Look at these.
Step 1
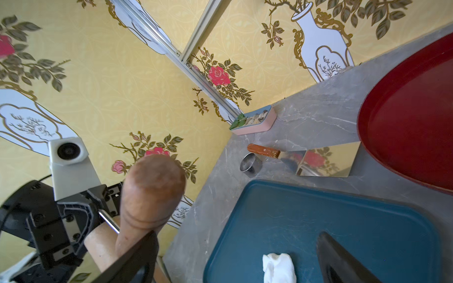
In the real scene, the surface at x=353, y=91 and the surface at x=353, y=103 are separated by 1.7 inches, point to point.
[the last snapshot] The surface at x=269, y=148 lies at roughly 18.4 inches from the camera.
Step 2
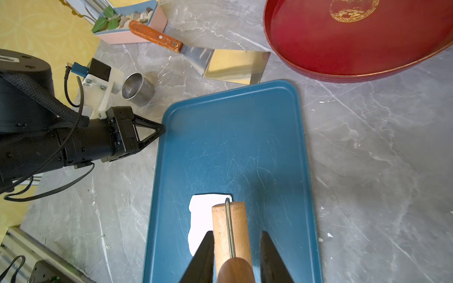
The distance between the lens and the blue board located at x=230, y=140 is 11.7 inches.
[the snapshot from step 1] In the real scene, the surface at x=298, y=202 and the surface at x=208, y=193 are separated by 16.3 inches, point to point.
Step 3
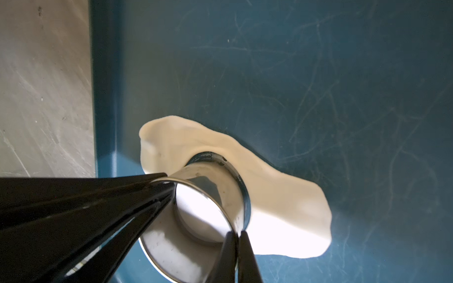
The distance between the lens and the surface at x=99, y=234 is 3.3 inches.
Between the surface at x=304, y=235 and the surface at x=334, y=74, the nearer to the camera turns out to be the surface at x=334, y=74.
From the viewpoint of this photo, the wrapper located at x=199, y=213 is 5.3 inches away.
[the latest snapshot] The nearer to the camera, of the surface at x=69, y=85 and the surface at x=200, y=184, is the surface at x=200, y=184.
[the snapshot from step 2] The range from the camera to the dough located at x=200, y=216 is 10.9 inches.
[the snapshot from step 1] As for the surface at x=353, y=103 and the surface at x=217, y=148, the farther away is the surface at x=217, y=148.
